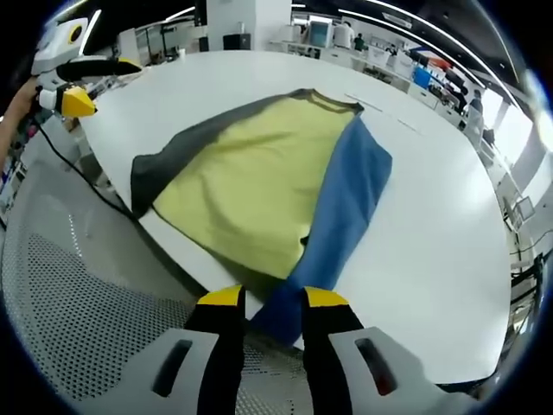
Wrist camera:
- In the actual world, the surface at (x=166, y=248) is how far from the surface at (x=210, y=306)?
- Roughly 11.9 centimeters.
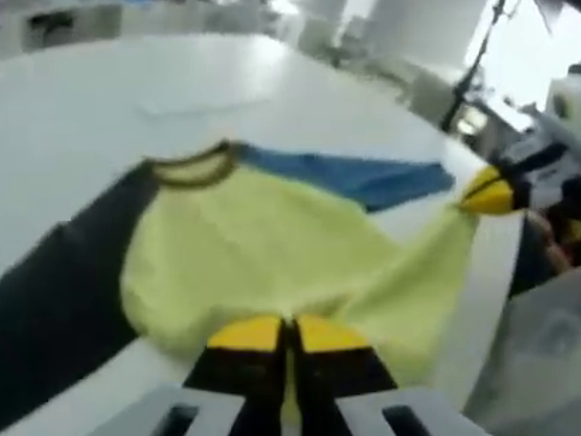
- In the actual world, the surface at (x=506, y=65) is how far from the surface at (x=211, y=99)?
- Roughly 343.3 centimeters.
